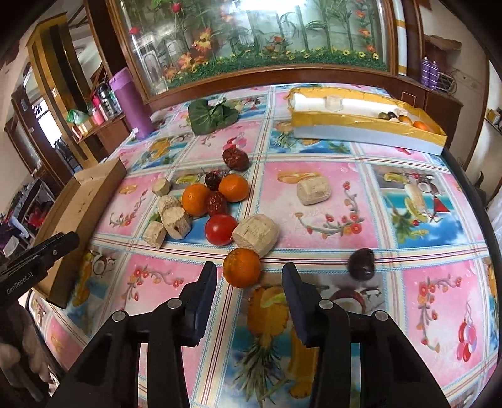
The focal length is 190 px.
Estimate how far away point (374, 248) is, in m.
0.149
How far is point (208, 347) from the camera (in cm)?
12.6
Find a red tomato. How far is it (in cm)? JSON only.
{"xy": [218, 228], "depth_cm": 17.1}
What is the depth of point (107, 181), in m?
0.278
